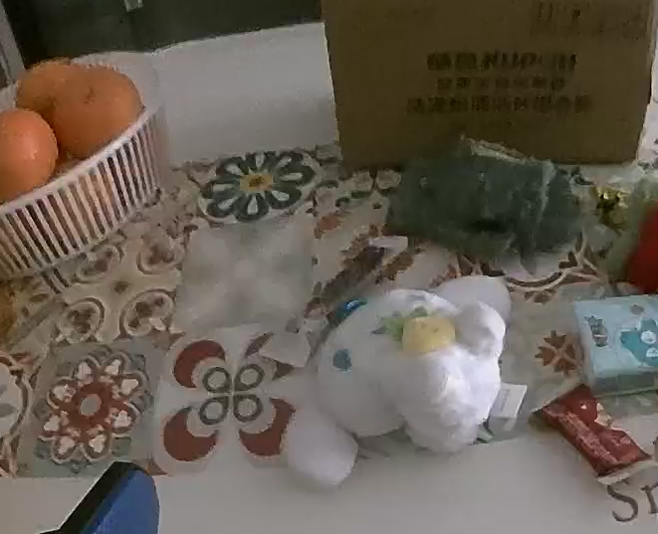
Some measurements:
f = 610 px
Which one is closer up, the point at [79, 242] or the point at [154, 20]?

The point at [79, 242]

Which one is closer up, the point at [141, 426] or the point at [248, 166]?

The point at [141, 426]

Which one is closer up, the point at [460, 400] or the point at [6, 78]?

The point at [460, 400]

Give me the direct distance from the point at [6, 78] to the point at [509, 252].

69 in

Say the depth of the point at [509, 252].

15 in

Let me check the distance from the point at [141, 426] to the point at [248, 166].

10 in

